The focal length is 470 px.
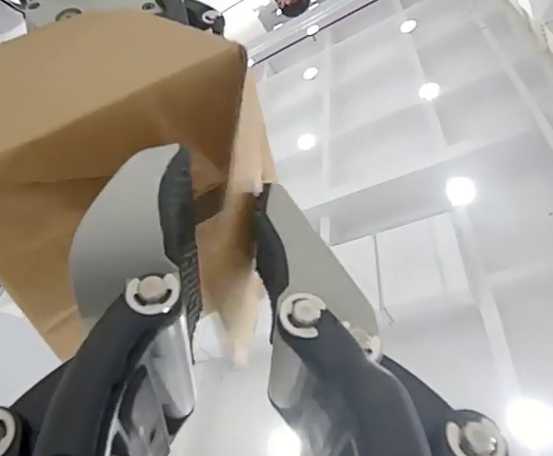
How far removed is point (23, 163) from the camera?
0.350 ft

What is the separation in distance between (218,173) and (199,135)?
0.01 metres

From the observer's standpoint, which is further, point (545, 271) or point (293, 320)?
point (545, 271)

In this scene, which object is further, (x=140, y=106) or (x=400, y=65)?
(x=400, y=65)

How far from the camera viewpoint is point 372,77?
7283 millimetres

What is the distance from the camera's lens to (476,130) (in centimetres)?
598.7

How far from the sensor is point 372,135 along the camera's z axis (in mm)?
6555

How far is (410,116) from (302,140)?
158.0cm

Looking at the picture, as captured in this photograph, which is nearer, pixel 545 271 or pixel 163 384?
pixel 163 384

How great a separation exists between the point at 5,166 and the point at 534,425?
4792 mm

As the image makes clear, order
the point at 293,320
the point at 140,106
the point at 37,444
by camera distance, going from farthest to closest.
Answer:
the point at 140,106 → the point at 293,320 → the point at 37,444

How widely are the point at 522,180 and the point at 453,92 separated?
1736 millimetres

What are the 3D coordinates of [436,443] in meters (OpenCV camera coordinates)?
(0.024, 0.032, 0.074)

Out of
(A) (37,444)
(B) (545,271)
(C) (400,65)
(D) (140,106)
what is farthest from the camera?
(C) (400,65)

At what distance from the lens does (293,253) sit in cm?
10.5

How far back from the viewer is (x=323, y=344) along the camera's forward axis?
0.09 m

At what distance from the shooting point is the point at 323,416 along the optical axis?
0.08 meters

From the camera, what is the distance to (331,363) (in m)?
0.08

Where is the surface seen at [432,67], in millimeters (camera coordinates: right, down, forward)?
(2291, -2370, 6956)

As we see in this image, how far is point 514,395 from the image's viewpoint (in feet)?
13.82

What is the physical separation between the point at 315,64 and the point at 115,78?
331.12 inches

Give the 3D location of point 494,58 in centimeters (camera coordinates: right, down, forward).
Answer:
(298.9, -232.6, 650.2)

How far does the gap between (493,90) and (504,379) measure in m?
3.74
